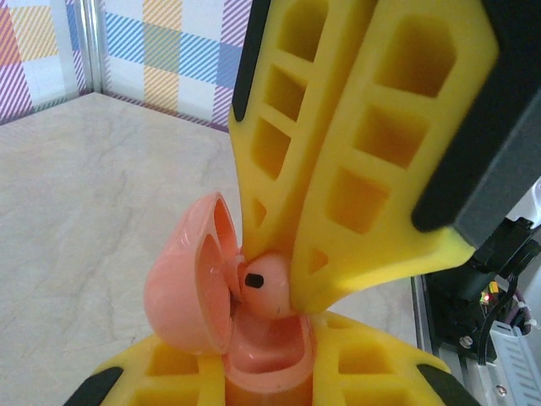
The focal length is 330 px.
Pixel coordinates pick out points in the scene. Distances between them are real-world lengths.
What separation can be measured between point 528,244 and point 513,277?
0.146 feet

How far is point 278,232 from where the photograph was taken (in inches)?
2.83

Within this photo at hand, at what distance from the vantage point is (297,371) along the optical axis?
64mm

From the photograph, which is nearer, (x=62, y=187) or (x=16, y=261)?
(x=16, y=261)

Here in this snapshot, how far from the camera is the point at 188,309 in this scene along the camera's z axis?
59 millimetres

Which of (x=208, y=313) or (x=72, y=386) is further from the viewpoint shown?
(x=72, y=386)

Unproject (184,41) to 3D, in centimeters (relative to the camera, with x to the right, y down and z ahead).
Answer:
(-17.0, -34.2, 69.2)

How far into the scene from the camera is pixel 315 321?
77 millimetres

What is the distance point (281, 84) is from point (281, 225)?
0.029 metres

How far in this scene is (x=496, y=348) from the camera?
1.261 feet

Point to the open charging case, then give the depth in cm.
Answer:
[182, 288], 6.0 cm

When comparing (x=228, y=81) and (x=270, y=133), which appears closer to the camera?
(x=270, y=133)

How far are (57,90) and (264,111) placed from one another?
0.799 meters

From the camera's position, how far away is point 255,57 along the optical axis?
0.069 meters

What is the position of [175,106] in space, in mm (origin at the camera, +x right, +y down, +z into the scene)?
(-212, -228, 779)

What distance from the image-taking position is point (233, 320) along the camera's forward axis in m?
0.074

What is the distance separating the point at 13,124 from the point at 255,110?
0.680 m

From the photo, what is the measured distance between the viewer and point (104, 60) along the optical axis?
75.8cm
